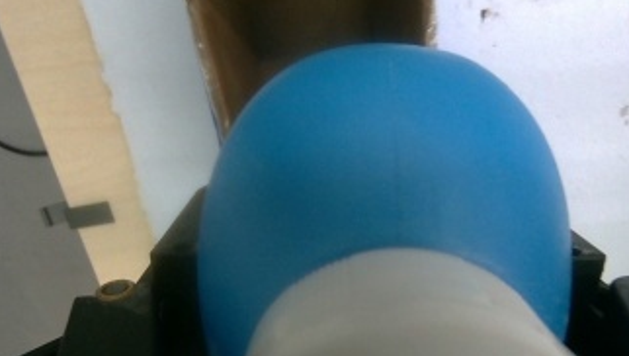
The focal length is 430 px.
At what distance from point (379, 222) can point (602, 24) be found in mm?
356

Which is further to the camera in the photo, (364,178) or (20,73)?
(20,73)

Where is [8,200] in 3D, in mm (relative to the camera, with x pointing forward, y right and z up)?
(1081, -789, -58)

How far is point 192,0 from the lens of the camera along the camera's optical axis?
0.570 ft

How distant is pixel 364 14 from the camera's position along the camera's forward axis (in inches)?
12.90

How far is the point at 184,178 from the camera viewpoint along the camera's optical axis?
374 mm

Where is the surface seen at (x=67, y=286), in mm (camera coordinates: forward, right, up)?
(1143, -679, -298)

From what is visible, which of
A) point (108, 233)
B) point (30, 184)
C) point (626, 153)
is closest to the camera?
point (626, 153)

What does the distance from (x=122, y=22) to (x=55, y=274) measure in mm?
1041

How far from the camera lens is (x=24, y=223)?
3.599ft

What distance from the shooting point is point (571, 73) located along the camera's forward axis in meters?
0.34

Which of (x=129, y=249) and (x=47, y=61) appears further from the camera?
(x=129, y=249)

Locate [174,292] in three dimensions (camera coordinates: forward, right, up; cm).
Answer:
(8.8, -2.9, -2.4)

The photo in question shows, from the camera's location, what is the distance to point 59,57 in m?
0.36

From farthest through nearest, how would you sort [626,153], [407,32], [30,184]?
[30,184]
[626,153]
[407,32]

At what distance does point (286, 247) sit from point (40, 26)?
0.38m

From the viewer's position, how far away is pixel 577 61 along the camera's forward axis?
0.34 m

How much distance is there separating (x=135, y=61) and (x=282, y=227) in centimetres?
32.2

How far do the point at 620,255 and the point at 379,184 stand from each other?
0.41 meters

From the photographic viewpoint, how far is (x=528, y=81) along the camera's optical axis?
34.4 centimetres

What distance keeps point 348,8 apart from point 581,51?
18.7cm

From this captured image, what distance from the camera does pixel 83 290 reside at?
3.751 ft

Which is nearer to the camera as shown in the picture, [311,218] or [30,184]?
[311,218]
